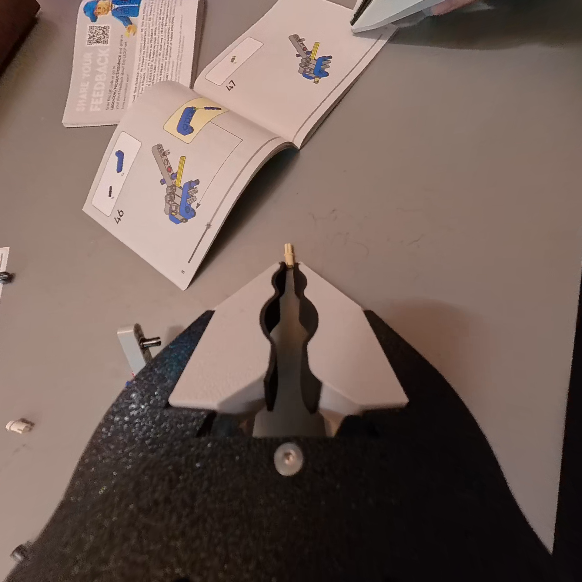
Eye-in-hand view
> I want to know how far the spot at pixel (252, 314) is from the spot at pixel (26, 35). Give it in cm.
36.4
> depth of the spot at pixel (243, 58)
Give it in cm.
19.4
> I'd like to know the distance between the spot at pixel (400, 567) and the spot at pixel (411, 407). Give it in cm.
3.2
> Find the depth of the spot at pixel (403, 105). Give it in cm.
17.7
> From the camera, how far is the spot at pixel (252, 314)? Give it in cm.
9.5
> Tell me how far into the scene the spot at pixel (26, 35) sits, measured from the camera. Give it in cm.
22.8
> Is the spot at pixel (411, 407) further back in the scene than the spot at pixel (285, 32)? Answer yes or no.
No
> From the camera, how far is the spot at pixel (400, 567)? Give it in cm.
3.8
